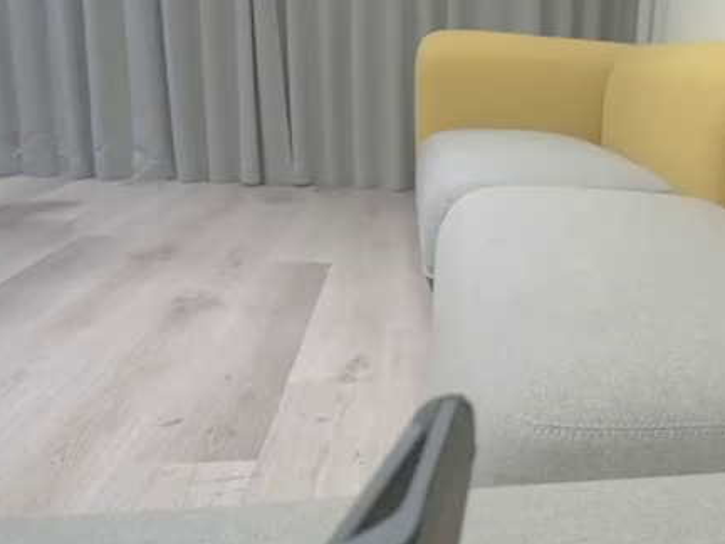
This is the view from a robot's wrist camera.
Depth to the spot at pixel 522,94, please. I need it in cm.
Looks like 279.4 cm.
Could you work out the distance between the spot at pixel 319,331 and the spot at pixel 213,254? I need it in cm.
It's about 75.0 cm.
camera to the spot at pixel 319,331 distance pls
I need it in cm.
Estimated at 187.0 cm.
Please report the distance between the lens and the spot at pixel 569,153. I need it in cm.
Close to 220.7 cm.
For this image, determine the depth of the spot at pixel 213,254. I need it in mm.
2532 mm.
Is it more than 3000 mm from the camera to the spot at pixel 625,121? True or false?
False.
